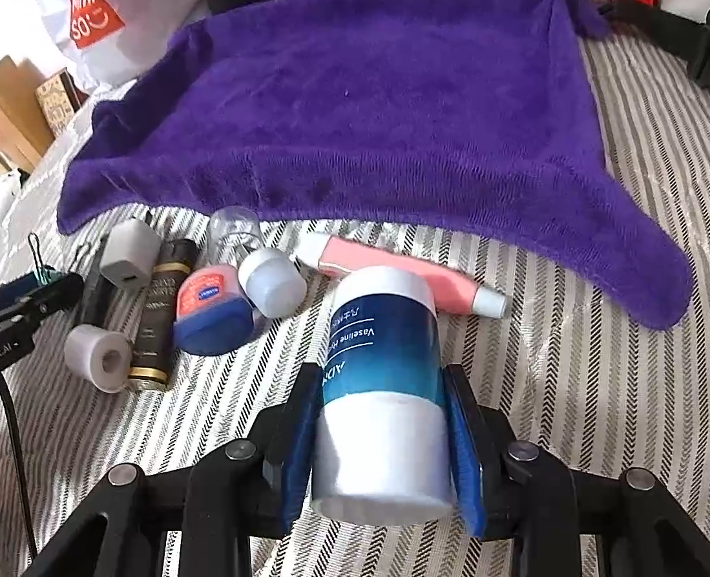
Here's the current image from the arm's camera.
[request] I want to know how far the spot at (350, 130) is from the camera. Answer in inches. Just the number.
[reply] 8.2
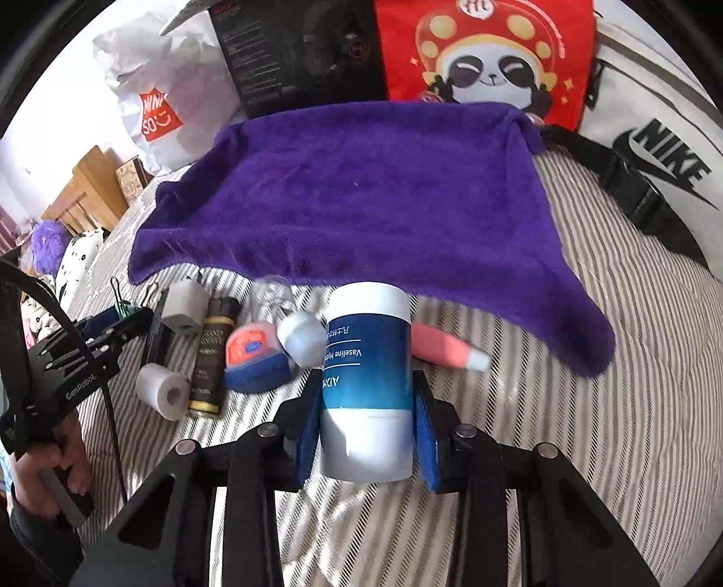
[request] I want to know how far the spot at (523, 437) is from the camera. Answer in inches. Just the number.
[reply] 4.2
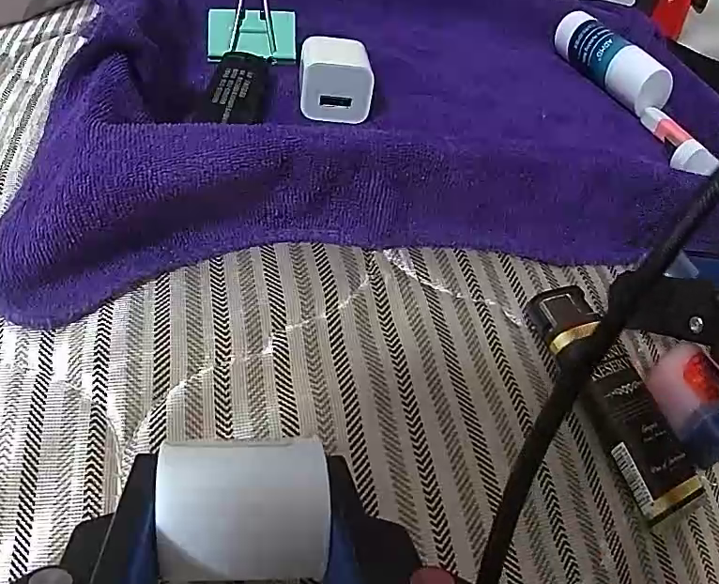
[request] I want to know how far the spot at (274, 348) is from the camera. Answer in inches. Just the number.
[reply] 5.9
